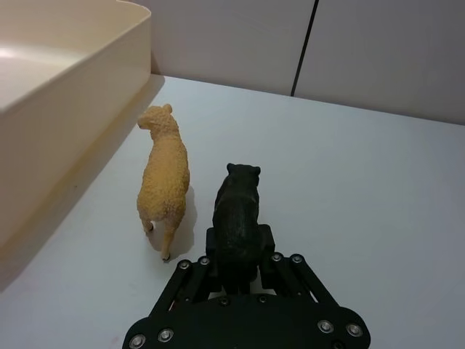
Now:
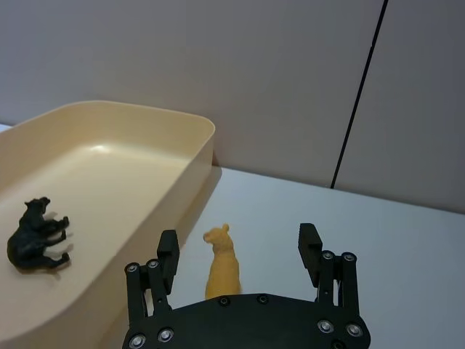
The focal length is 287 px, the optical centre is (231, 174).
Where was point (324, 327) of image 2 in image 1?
on the gripper
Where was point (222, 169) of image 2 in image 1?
[165, 78]
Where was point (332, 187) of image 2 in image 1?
[292, 94]
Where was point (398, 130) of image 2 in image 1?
[368, 16]
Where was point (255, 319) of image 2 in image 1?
on the gripper
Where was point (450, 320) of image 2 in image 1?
[419, 210]
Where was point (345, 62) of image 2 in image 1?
out of view
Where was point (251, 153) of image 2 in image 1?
[198, 56]
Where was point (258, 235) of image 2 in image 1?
[210, 141]
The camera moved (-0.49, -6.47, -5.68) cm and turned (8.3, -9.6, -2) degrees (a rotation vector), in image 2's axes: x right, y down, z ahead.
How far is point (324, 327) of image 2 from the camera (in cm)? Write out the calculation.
Same point in image 1: it moves with the camera, so can't triangulate
Depth by eye: about 10.3 cm
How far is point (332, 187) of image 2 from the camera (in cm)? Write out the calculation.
Same point in image 1: (292, 94)
Lens distortion: small
Corrected for the turn = (292, 94) rotated by (-8.3, 9.6, 2) degrees = (344, 138)
Shift in y = 138 - 187 = -49 px
Pixels from centre = 138 - 174 = -36 px
Depth = (focal length * move down - pixels from centre * move ahead) / shift = (287 * (-6.47) - (-36) * (-5.68)) / (-49) = (-1856.89 - 204.48) / (-49) = -2061.37 / (-49) = 42.1 cm
